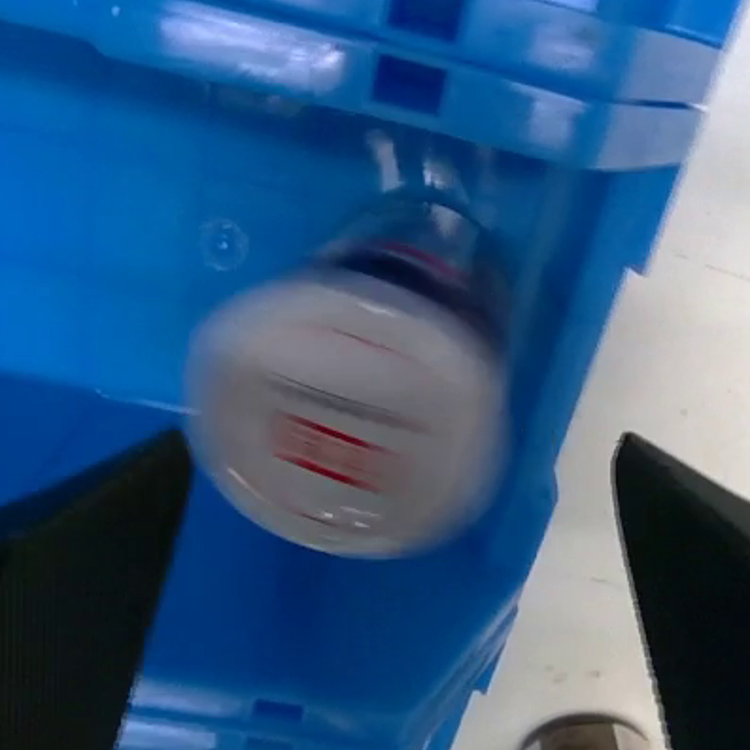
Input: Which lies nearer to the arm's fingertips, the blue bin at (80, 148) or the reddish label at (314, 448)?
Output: Looks like the reddish label.
